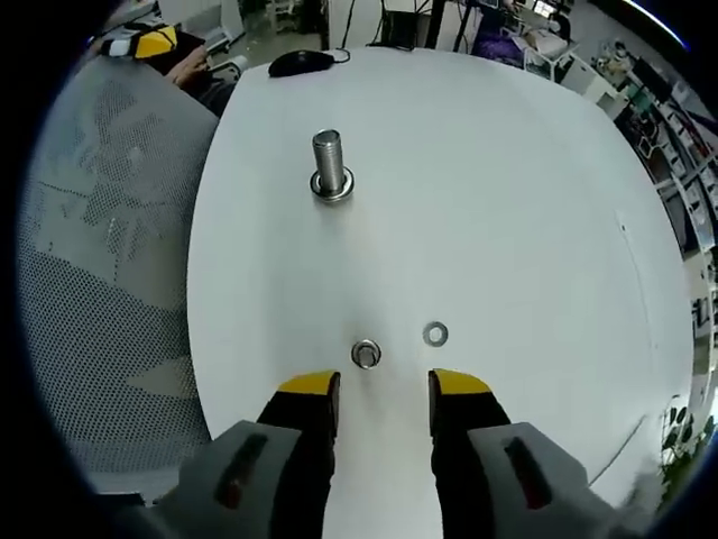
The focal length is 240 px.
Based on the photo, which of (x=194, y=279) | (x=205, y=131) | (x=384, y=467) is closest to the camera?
(x=384, y=467)

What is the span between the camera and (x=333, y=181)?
173 mm

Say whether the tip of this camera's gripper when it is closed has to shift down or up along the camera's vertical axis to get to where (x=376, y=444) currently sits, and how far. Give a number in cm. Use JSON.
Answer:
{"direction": "down", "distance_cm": 7.5}

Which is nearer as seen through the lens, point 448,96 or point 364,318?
point 364,318

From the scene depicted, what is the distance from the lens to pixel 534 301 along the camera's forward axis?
0.592 ft

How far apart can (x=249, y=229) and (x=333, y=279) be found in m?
0.091

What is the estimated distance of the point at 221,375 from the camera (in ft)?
0.485

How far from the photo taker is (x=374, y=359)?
0.160 m

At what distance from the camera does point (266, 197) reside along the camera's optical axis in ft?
0.652

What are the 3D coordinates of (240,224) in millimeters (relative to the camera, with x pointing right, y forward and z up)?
(-122, 189, 40)

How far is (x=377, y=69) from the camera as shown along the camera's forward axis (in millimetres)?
292

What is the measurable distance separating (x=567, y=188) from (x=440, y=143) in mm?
193

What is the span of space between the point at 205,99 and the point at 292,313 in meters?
0.793

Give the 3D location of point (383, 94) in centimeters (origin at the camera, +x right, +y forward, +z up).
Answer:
(1.1, 26.0, 23.6)

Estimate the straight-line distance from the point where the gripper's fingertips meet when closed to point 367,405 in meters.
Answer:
0.052

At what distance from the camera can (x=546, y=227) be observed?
0.678ft

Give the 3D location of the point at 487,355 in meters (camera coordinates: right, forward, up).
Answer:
(0.090, 0.165, -0.070)

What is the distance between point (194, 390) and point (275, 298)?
126 millimetres

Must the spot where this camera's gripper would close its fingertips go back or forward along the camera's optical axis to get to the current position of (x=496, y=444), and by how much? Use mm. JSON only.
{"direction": "back", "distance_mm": 79}

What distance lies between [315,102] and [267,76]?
17.1 cm

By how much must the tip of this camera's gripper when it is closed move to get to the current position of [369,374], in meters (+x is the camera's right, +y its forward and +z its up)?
(-0.015, 0.030, -0.021)

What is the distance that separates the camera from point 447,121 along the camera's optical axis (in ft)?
0.810

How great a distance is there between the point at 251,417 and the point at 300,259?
0.135 metres

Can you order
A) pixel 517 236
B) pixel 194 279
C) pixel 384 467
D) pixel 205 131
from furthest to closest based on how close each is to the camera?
pixel 205 131, pixel 517 236, pixel 194 279, pixel 384 467

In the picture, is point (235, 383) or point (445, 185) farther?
point (445, 185)

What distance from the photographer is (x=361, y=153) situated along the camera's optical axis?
22.0 cm

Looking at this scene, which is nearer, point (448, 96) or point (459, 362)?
point (459, 362)
